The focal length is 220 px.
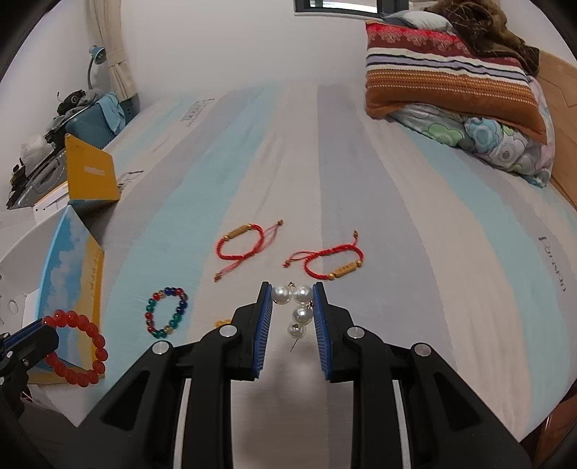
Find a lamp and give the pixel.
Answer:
(98,55)

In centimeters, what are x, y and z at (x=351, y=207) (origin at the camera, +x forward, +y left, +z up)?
(34.1, -8.9, 4.3)

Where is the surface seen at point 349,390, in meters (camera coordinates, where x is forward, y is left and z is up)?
(0.169, -0.052, -0.147)

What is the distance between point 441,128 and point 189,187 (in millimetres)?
755

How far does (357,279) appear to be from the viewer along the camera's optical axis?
0.826 ft

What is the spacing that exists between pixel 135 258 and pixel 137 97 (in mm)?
1273

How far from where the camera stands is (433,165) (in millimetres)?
457

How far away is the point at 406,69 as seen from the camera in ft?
1.62

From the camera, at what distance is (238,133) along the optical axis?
59.3 centimetres

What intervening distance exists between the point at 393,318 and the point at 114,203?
0.59 metres

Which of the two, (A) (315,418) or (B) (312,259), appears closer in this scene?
(A) (315,418)

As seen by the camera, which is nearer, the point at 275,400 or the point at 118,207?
the point at 275,400

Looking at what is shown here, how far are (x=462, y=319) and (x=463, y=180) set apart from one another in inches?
14.74

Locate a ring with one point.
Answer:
[78, 348]

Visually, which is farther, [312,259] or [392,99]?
[392,99]

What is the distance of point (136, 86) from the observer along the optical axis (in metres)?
0.84

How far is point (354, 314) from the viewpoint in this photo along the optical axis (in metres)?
0.22

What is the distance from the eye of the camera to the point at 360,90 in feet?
2.71

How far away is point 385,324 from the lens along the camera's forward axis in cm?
21.2
